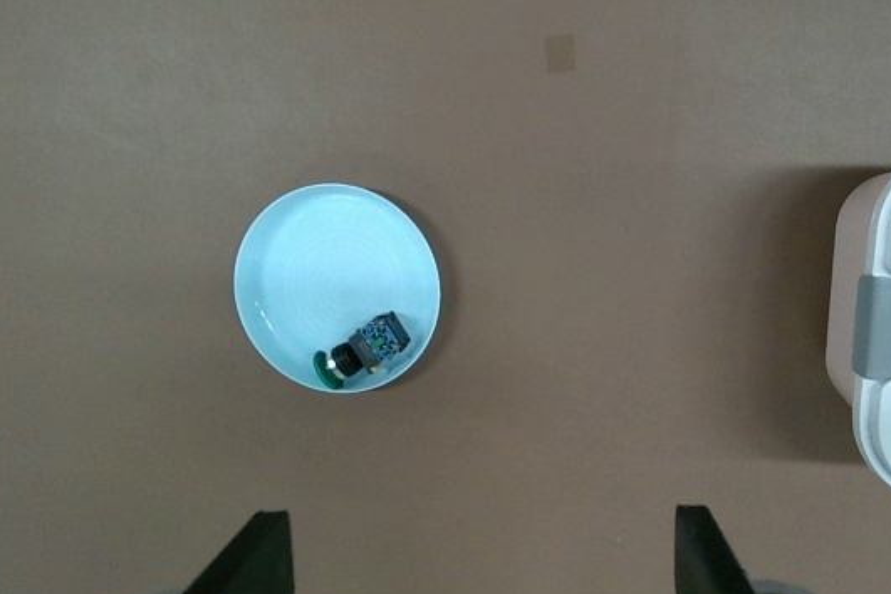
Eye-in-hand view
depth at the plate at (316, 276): 586mm
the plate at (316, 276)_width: 188mm
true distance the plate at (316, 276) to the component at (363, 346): 83mm
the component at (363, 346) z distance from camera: 558mm
